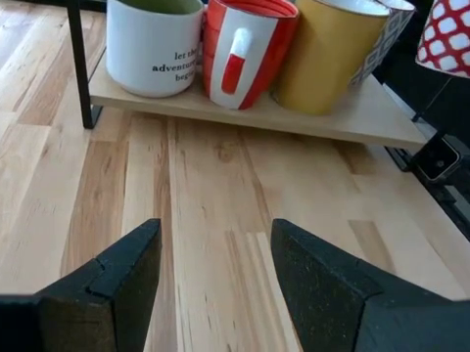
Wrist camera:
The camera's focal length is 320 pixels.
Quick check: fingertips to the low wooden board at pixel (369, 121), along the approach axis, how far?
295 millimetres
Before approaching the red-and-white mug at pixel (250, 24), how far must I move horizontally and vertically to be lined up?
40 millimetres to the right, then 88 millimetres up
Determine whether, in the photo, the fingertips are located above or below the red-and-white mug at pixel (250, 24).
below
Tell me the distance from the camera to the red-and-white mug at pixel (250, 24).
278 millimetres
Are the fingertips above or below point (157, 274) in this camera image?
above
